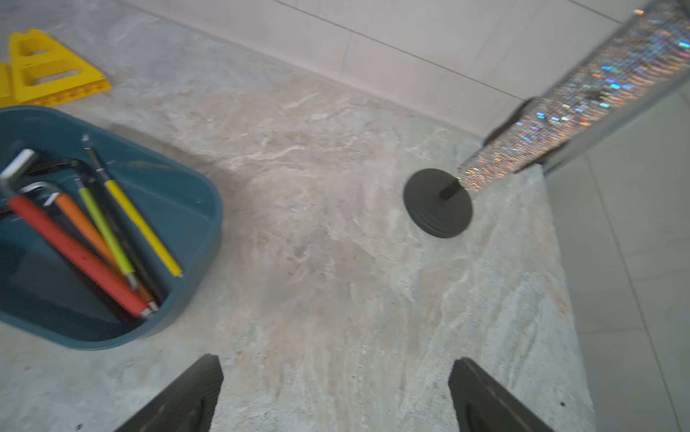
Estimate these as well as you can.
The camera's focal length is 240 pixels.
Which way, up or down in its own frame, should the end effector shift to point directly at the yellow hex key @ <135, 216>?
down
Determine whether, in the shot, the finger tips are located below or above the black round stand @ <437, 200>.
below
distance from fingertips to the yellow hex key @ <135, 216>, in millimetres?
307 millimetres
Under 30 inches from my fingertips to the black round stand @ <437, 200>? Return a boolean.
true
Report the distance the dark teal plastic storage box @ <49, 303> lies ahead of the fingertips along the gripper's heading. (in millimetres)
116 millimetres
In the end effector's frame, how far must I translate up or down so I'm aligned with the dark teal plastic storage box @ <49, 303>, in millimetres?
80 millimetres down
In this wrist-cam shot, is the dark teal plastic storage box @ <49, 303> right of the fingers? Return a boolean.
false
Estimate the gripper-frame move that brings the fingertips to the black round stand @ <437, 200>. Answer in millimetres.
156 millimetres right, then 46 millimetres down, then 294 millimetres forward
